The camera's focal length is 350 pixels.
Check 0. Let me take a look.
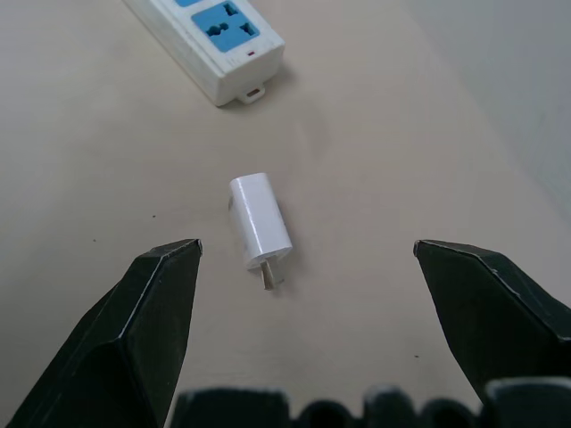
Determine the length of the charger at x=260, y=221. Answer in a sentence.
I make the charger at x=260, y=221 about 6.6 centimeters.

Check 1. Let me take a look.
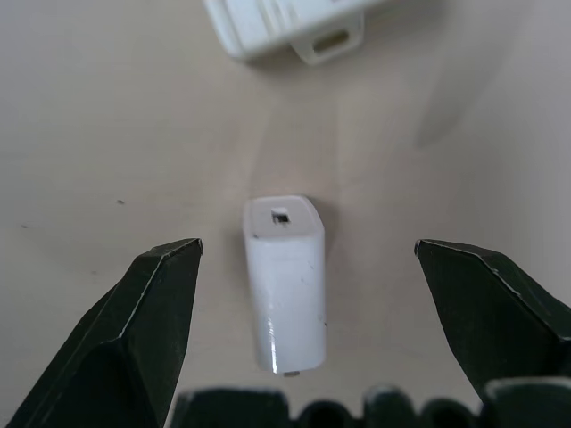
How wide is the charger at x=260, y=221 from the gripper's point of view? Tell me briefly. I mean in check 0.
2.8 centimeters, roughly.

